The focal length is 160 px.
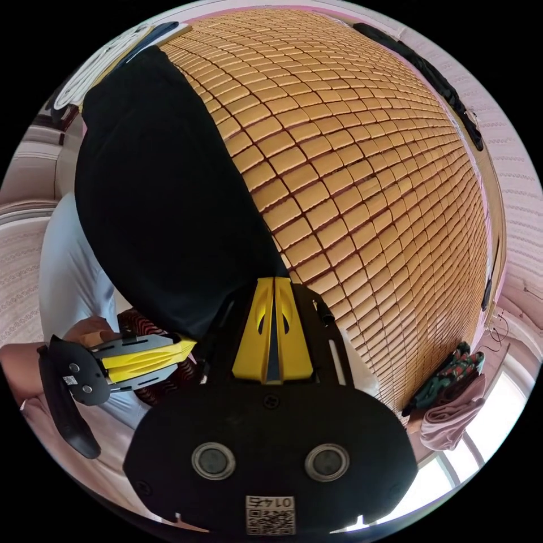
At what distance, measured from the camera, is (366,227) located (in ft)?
0.525

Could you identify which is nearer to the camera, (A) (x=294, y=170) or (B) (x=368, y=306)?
(A) (x=294, y=170)

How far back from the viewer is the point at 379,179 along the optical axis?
147 millimetres

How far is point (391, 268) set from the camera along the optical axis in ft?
0.588

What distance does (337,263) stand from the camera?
167 mm

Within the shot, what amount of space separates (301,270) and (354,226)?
0.079m

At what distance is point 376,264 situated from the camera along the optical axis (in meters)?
0.174

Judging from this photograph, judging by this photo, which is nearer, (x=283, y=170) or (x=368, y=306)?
(x=283, y=170)

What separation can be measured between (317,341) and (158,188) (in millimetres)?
186

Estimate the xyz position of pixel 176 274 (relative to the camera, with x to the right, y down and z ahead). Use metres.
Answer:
(-0.097, -0.003, 0.143)

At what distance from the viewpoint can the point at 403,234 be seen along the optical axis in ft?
0.558

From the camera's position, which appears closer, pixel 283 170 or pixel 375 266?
pixel 283 170

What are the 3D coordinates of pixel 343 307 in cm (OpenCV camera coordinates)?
(8.6, 3.6, 18.2)

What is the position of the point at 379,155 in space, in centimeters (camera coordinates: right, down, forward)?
(13.7, -15.6, 13.9)

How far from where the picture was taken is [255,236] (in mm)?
144

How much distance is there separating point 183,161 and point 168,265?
10.5 centimetres

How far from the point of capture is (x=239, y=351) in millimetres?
67

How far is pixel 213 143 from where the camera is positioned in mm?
112

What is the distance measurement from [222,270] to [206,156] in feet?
0.368

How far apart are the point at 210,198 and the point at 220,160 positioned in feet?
0.125
